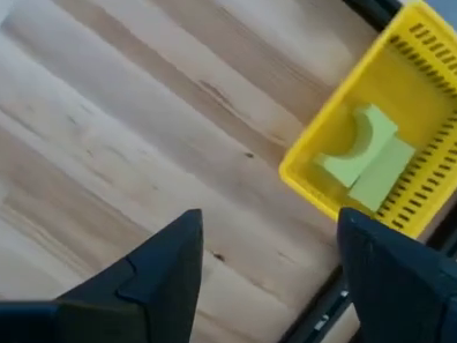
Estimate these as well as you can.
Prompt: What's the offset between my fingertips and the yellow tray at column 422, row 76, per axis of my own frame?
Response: right 5.7 inches, up 0.5 inches, forward 8.7 inches

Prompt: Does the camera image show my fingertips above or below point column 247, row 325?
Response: above

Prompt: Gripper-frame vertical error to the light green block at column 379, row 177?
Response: down 2.5 inches

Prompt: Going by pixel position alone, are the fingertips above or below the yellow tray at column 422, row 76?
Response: below

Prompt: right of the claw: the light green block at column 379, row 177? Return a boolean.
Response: true

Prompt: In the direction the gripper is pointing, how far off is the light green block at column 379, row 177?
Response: 7.3 inches

